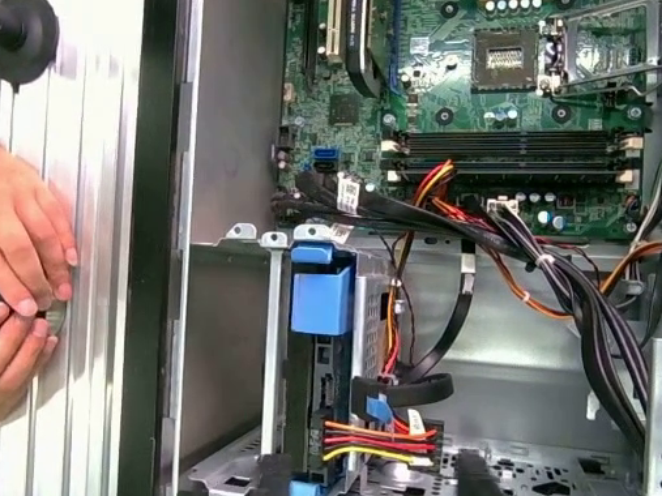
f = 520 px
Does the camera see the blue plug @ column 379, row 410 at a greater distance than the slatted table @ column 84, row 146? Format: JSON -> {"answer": false}
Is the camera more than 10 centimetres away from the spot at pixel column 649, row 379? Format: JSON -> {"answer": true}
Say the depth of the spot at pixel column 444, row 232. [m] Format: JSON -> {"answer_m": 0.293}
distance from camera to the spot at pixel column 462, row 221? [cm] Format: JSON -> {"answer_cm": 29.5}
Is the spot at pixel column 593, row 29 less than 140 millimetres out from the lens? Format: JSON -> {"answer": false}
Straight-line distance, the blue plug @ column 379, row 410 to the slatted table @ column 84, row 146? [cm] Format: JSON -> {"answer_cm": 39.5}
